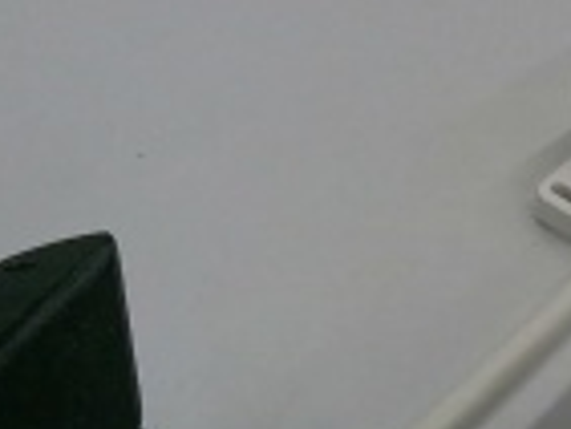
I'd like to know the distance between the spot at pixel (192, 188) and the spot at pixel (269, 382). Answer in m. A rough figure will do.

~0.07 m

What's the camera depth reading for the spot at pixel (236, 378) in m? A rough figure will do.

~0.18 m

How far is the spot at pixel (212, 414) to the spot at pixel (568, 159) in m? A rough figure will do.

~0.11 m

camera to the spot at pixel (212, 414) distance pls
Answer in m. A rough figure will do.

~0.17 m

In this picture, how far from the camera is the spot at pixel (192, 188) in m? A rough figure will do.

~0.22 m

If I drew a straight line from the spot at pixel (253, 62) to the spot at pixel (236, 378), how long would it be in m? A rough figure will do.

~0.12 m

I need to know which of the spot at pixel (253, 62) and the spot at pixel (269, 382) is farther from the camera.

the spot at pixel (253, 62)

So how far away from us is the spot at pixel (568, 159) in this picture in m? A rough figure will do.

~0.22 m

